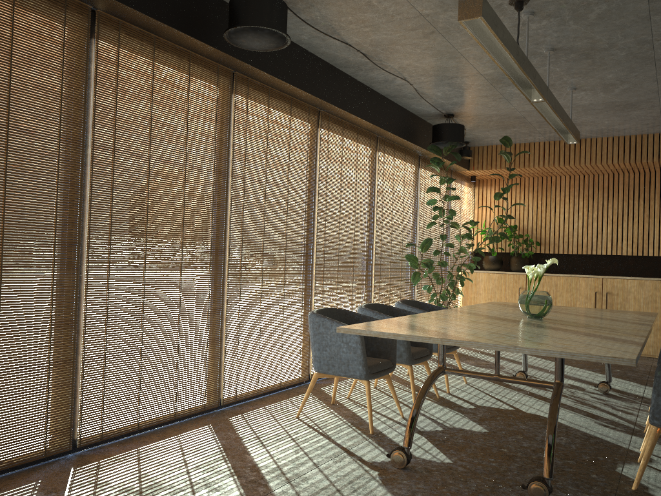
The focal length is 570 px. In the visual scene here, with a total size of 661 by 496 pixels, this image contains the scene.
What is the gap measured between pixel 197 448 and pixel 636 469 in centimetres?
310

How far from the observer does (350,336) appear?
4692 mm

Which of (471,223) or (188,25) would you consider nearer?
(188,25)

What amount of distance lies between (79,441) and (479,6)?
3857mm

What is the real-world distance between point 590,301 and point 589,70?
15.8ft

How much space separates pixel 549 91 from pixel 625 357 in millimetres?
3024

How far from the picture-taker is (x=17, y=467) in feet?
11.8

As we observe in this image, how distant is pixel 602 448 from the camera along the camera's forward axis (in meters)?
4.44

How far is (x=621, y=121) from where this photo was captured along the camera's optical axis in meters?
8.16

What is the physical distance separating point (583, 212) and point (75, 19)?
30.4 ft

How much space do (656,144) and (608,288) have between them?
2411 millimetres

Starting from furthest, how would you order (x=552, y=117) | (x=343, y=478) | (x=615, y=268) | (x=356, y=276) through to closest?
(x=615, y=268) > (x=356, y=276) > (x=552, y=117) > (x=343, y=478)

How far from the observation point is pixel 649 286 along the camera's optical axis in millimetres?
9209

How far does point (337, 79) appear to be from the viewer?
20.7 feet

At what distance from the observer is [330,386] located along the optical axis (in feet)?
20.5

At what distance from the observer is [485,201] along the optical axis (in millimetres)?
11255

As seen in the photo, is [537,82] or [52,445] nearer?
[52,445]

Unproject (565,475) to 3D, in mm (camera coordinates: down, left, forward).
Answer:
(1525, -1581, 3847)

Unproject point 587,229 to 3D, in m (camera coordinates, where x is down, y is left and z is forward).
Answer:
(-0.33, -4.61, 10.29)

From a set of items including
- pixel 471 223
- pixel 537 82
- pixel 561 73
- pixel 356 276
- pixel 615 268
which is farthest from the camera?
pixel 615 268

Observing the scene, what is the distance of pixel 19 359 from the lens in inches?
140

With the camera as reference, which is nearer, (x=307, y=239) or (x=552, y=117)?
(x=552, y=117)

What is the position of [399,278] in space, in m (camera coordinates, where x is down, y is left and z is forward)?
(0.44, -1.01, 8.40)
